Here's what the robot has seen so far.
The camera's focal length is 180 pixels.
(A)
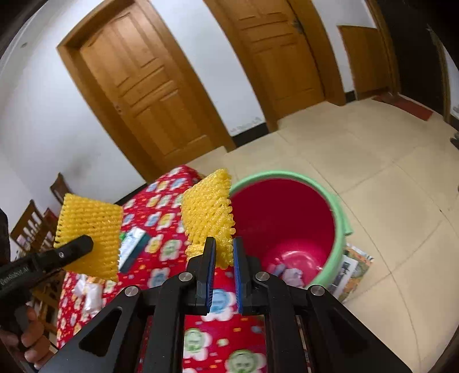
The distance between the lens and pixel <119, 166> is 1.57 metres.
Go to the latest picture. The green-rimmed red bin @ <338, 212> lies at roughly 0.20 metres from the camera.
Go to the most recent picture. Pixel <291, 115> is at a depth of 1.67 metres.
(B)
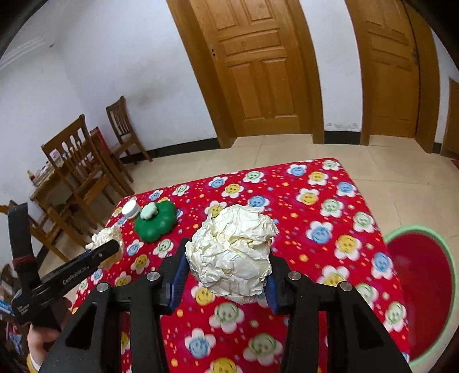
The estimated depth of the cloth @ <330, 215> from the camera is 0.23 metres.
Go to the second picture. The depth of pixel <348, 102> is 0.98 metres.
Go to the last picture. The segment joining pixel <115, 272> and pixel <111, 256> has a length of 0.12 metres.
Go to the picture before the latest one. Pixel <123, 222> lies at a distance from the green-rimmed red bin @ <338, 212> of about 0.46 metres.
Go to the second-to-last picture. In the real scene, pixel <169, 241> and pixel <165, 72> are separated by 1.63 metres, point to point.
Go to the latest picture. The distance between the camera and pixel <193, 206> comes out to 0.33 metres.
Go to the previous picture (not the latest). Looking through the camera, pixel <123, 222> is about 0.40 metres away.
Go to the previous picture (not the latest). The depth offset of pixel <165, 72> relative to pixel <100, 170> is -0.29 metres.
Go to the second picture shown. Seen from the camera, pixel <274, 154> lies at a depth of 1.40 metres.
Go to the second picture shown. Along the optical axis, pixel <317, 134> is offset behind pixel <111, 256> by 1.10 metres.
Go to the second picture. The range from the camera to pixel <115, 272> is 0.26 metres.
